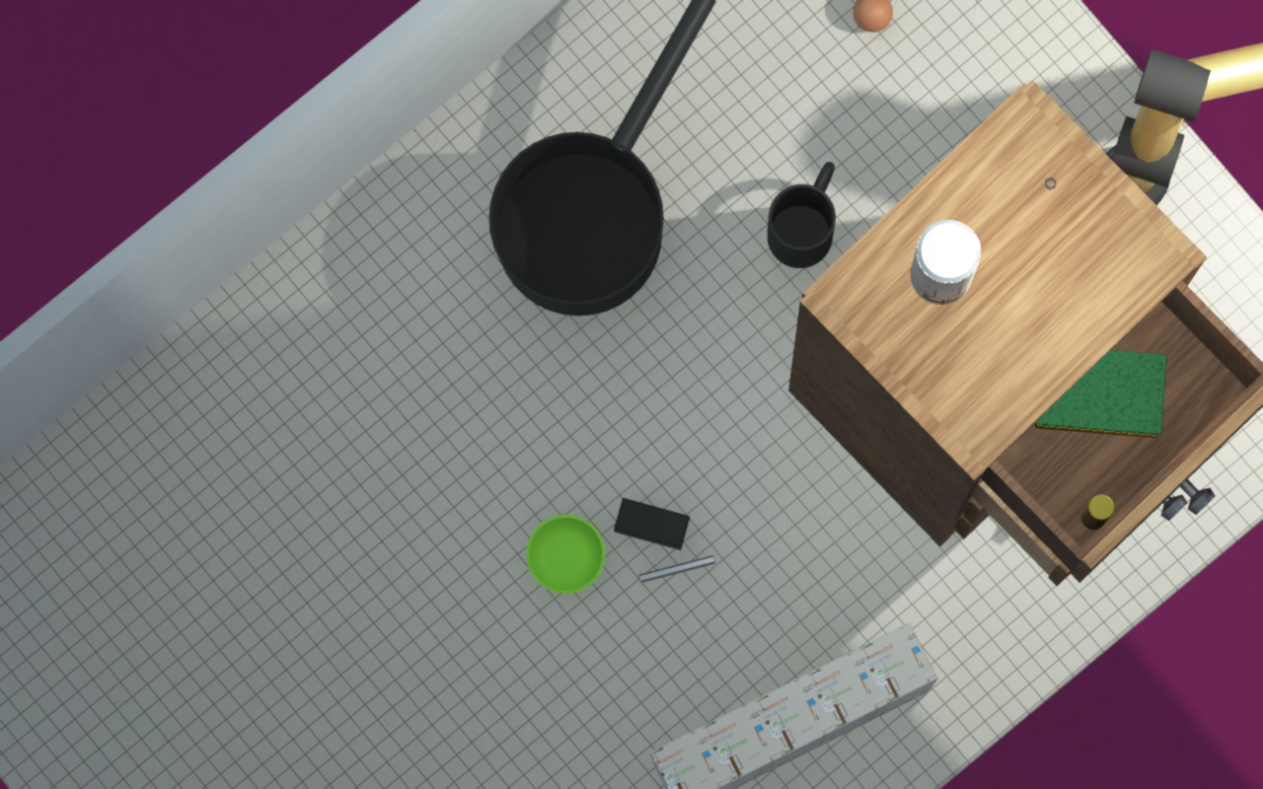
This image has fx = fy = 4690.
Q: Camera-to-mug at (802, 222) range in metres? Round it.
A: 4.6
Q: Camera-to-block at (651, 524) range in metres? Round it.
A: 4.6
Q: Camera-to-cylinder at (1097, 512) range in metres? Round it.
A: 4.1
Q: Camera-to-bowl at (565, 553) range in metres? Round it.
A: 4.6
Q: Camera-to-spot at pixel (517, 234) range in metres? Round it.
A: 4.6
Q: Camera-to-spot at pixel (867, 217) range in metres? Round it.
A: 4.6
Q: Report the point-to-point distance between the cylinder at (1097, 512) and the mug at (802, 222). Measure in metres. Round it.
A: 0.7
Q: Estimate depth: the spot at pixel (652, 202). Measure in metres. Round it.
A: 4.6
